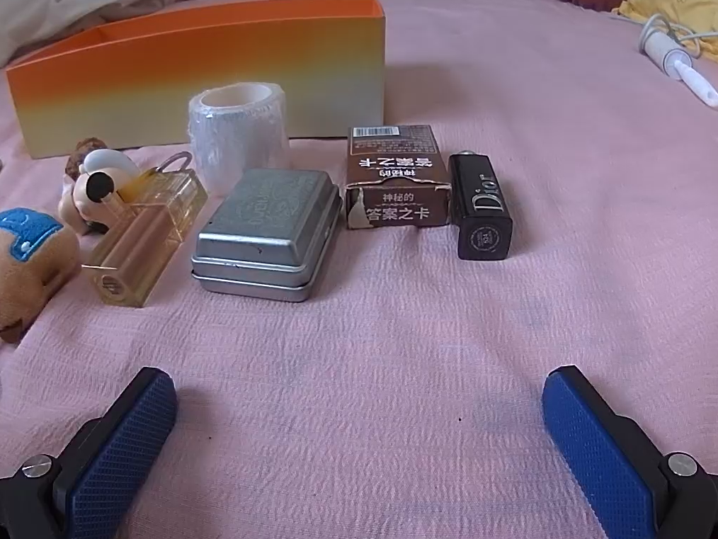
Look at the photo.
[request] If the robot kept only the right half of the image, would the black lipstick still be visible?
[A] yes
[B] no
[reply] A
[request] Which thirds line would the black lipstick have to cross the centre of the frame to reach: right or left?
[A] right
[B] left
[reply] B
